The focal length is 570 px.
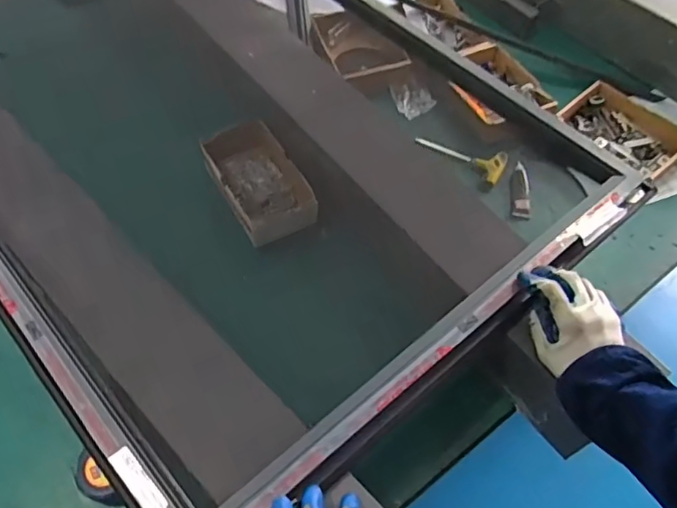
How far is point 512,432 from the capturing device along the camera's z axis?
0.705 metres

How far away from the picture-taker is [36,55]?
107.9 cm

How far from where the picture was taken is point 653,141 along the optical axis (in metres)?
0.924

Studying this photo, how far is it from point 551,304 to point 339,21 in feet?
2.290

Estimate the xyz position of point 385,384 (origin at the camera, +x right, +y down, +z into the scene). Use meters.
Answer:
(0.047, 0.131, 0.553)

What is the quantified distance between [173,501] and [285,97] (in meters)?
0.559

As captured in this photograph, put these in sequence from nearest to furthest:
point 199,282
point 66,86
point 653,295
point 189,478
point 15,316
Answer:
point 189,478 < point 15,316 < point 199,282 < point 66,86 < point 653,295

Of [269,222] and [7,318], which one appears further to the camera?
[269,222]

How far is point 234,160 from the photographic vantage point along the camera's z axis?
86.7 cm

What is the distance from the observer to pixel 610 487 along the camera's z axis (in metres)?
0.643

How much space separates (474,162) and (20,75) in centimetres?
81.6

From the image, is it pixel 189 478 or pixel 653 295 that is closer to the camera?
pixel 189 478

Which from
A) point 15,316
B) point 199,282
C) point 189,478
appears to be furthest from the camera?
point 199,282

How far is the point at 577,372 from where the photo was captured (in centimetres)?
55.4

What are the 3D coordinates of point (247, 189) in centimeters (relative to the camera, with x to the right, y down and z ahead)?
(-13.2, -9.0, 83.5)

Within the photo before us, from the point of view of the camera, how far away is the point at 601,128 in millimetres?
953

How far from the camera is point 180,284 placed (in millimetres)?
787

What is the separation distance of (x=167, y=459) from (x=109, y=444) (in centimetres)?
5.5

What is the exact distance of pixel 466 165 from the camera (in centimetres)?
89.2

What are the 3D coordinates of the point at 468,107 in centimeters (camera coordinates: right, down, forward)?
(20.8, -23.0, 93.8)

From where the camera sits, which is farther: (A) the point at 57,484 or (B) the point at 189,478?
(A) the point at 57,484

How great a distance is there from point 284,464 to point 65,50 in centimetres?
94.4

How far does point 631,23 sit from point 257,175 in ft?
2.362
